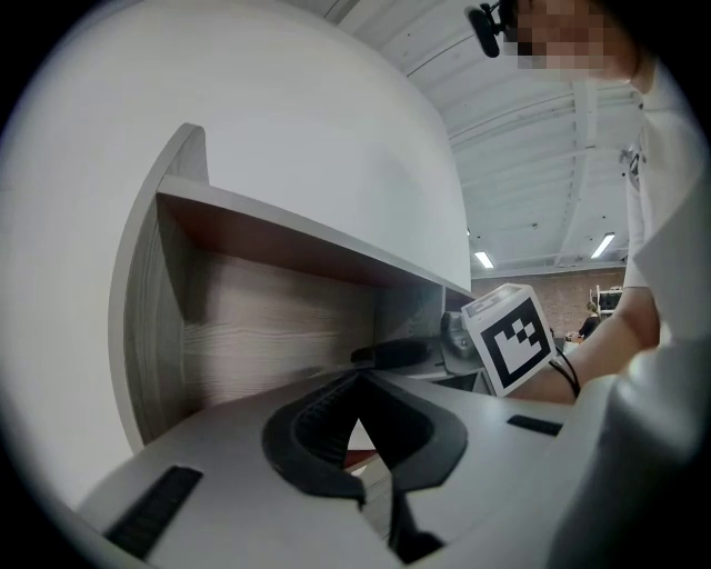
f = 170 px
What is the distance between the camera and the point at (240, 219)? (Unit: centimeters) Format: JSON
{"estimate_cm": 9.2}

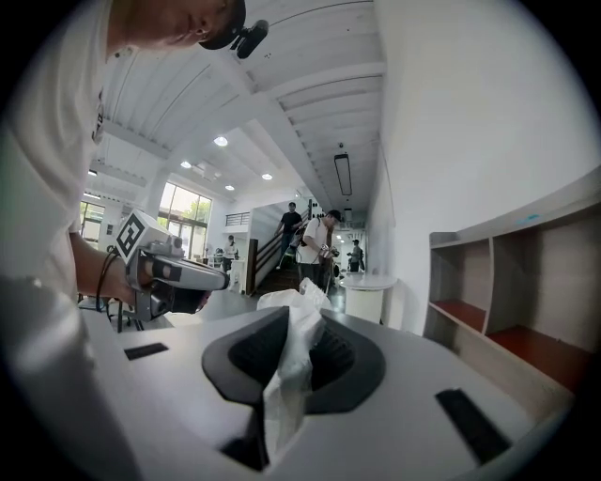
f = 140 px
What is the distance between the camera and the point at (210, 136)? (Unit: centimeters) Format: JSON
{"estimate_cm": 144.8}

